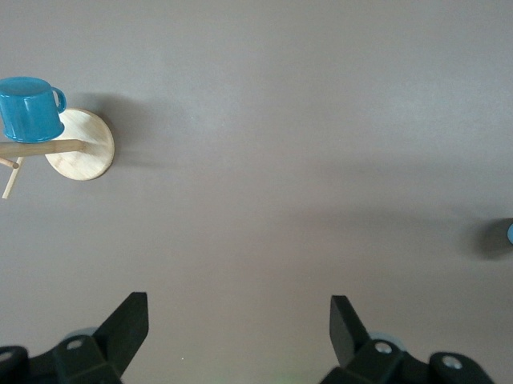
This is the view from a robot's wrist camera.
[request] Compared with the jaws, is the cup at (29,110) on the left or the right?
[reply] Left.
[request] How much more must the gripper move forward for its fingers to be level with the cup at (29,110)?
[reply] 26.1 cm.
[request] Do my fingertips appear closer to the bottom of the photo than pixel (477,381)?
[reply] No.
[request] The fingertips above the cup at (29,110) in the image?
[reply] No.
